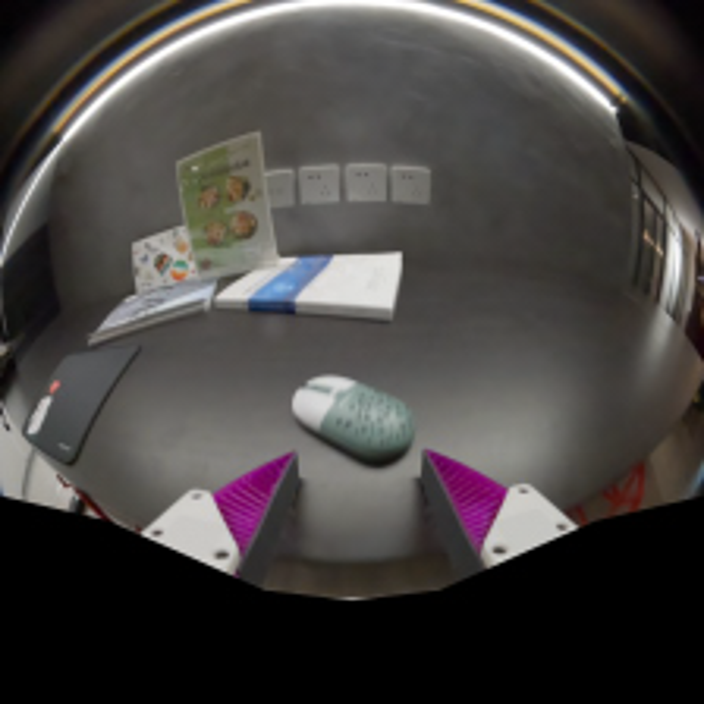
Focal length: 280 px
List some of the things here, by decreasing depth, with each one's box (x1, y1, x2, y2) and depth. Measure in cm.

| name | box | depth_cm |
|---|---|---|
| white patterned card | [132, 226, 198, 292] | 55.5 |
| white wall socket | [390, 167, 431, 204] | 52.4 |
| white wall socket | [299, 163, 339, 204] | 52.2 |
| white wall socket | [346, 163, 390, 201] | 52.2 |
| white wall socket | [267, 170, 295, 207] | 51.6 |
| thin booklet | [176, 132, 277, 280] | 46.9 |
| white book | [88, 280, 217, 346] | 46.6 |
| white book | [214, 251, 402, 321] | 44.1 |
| green and white computer mouse | [292, 374, 415, 462] | 19.9 |

